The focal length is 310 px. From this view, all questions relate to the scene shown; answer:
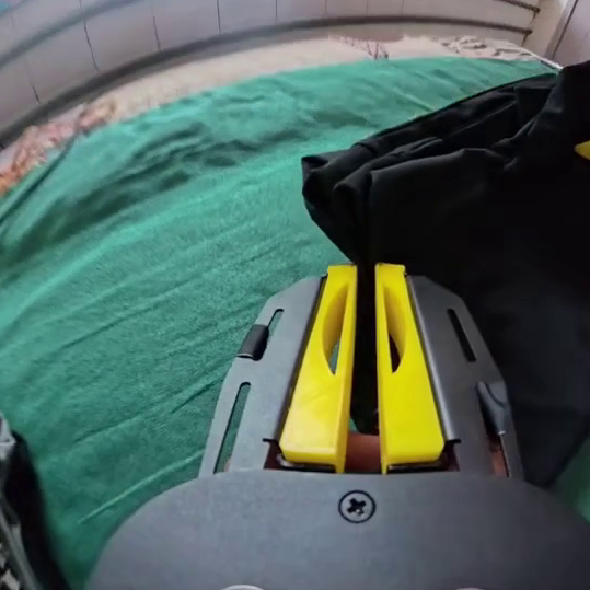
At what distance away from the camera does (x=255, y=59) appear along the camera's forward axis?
670 millimetres

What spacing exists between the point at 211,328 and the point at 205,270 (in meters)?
0.070

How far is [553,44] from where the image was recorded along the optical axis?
1.512 m

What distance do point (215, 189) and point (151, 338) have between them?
218 mm

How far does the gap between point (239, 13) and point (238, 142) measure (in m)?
1.156

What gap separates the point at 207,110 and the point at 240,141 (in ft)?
0.379

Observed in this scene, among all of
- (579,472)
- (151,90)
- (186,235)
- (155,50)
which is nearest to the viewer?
(579,472)

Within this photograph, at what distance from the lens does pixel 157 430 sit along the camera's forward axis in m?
0.264

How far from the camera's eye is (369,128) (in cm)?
46.2

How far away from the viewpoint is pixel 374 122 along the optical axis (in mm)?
470

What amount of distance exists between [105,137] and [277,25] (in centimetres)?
119.6

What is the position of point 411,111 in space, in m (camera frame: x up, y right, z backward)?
(0.352, 0.207, -0.489)

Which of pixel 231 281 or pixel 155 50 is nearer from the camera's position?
pixel 231 281

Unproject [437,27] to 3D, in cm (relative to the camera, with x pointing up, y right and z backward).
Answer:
(180.1, 85.0, -141.0)

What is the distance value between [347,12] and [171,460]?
1.887 m

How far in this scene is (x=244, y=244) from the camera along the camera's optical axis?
35.2 cm

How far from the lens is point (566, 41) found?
4.539 ft

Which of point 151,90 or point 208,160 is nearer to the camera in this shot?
point 208,160

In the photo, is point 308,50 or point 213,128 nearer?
point 213,128

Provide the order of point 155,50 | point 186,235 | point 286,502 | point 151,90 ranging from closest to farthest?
point 286,502, point 186,235, point 151,90, point 155,50

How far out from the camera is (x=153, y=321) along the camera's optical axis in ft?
1.037

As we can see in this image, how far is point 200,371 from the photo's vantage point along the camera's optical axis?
0.287 meters

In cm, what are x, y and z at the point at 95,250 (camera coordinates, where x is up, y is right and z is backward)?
(5.4, -27.3, -37.7)
